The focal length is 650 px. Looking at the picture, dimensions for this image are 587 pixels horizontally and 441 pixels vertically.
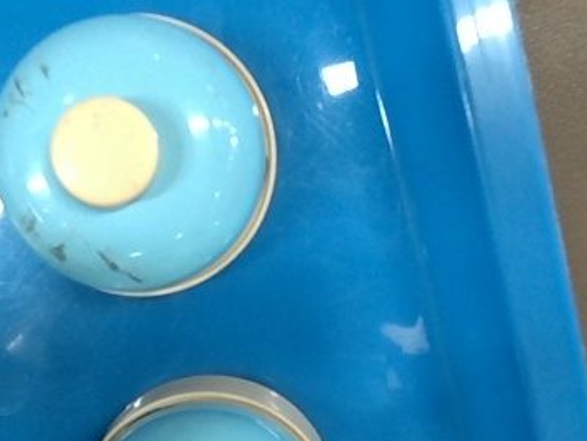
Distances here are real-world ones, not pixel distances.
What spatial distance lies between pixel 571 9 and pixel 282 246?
0.09 m

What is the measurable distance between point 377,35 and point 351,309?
6.7 cm

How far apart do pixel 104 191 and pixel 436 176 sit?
74mm

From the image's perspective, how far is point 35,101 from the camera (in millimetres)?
123

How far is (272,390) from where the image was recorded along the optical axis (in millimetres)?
164

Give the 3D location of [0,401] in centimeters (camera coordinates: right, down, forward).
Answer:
(-7.6, 4.7, 16.1)

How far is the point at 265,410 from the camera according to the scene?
0.15 meters

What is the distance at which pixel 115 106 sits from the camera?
0.12 meters

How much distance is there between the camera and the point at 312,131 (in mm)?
160

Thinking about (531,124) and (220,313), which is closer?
(531,124)

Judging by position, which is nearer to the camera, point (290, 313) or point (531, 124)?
point (531, 124)

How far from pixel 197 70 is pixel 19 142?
0.04 metres

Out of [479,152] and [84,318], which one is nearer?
[479,152]

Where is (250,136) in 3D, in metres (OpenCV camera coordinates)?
(-0.009, -0.017, 0.133)

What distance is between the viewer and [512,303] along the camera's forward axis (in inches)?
5.27

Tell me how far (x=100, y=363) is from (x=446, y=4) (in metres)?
0.12

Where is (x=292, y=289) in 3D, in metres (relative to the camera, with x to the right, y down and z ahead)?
(0.000, 0.018, 0.162)

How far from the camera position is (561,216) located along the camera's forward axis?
0.542 ft

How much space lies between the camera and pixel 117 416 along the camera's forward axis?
0.16 meters

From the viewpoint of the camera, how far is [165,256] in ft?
0.42

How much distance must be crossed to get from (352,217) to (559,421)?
6.5 centimetres
